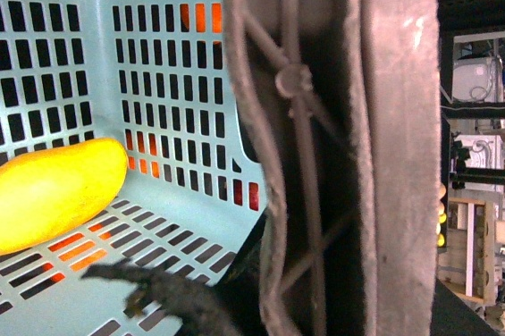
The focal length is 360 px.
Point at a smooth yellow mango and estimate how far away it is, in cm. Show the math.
Location: (54, 191)
Edge pixels: (50, 148), (69, 230)
Apparent size = √((69 - 50)² + (230 - 148)²) = 84 px
True size ≈ 6.4 cm
Distance from the camera = focal length · true size / apparent size = 360 · 6.4 / 84 = 27.4 cm
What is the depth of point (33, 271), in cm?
24.2
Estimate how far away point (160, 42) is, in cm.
28.9
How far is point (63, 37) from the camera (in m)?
0.288
